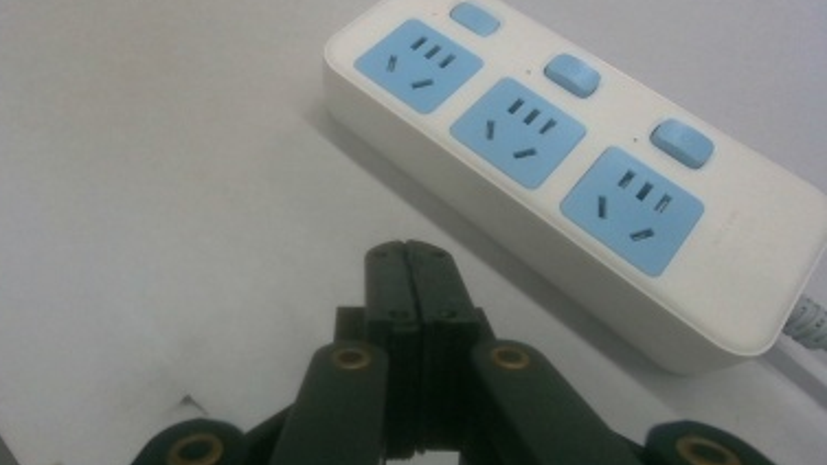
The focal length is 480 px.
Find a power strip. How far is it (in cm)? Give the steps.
Position in the image: (556, 150)
Opposite edges: (337, 34), (790, 308)
Size in the image = sqrt((790 - 337)^2 + (308 - 34)^2) = 529 px
Real size: about 16.3 cm
Distance = focal length * real size / size in the image = 480 * 16.3 / 529 = 14.8 cm
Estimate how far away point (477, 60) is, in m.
0.166
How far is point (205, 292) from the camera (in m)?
0.160
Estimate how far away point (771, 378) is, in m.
0.154
